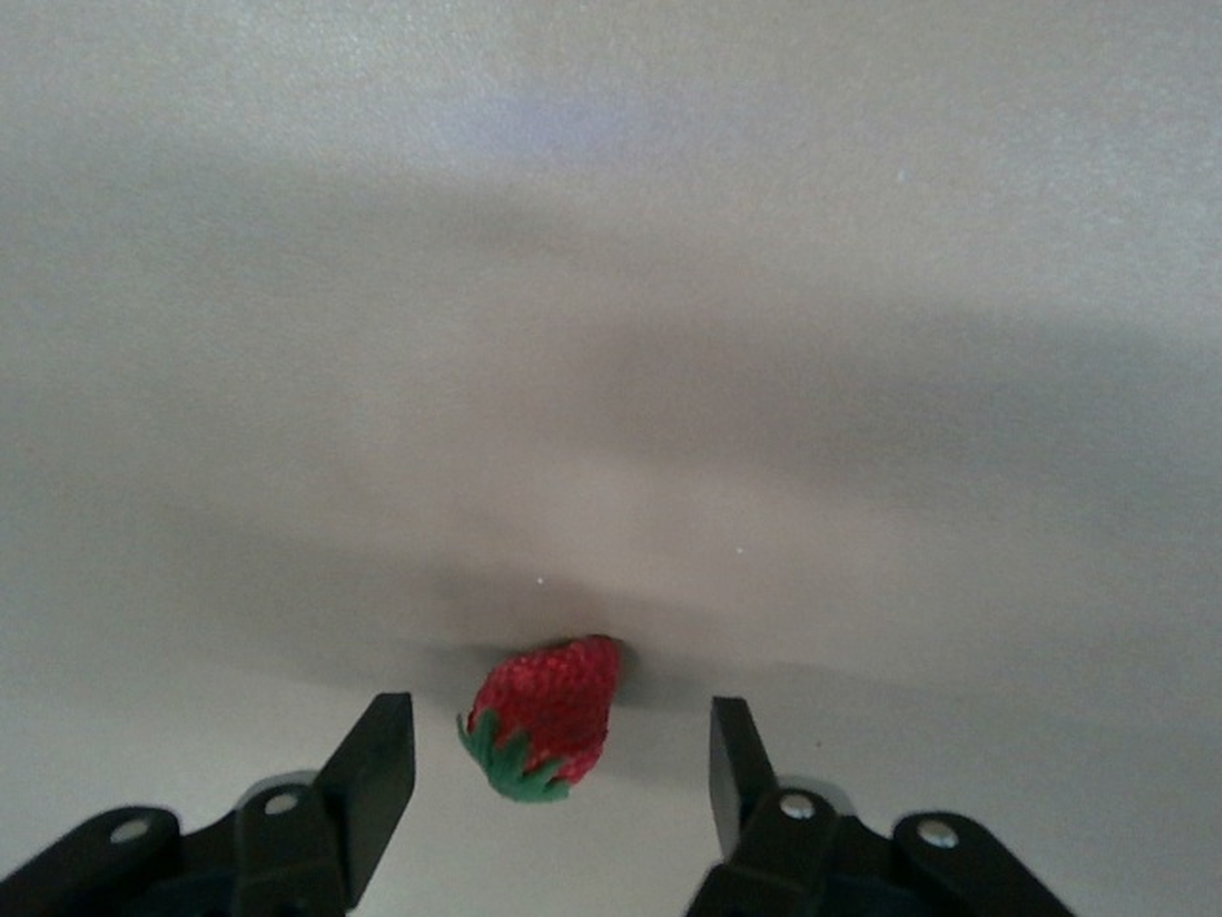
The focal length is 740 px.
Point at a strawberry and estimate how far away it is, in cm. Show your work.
Position in the image: (531, 730)
Edges: (494, 786), (600, 637)
Size in the image = √((600 - 494)² + (786 - 637)²) = 183 px
Physical size ≈ 4.0 cm
Distance from the camera = focal length · physical size / size in the image = 740 · 4.0 / 183 = 16.2 cm
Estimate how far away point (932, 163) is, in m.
0.14
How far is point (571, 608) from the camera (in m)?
0.18
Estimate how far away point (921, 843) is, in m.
0.10
